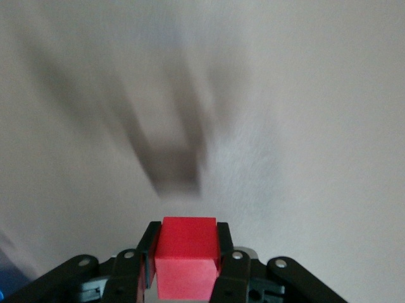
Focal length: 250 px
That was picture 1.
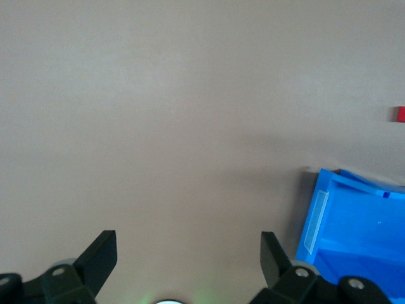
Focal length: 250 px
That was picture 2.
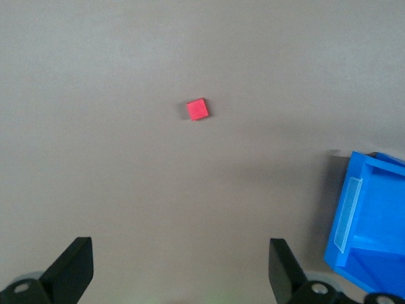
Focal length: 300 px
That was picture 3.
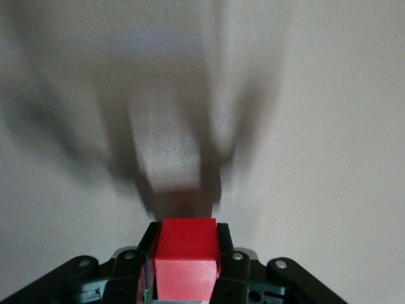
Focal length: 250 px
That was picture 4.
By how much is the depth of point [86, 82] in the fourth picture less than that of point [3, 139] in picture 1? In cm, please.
6.8 cm
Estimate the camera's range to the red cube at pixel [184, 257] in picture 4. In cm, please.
Roughly 12.2 cm
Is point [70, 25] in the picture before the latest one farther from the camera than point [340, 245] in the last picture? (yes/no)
Yes
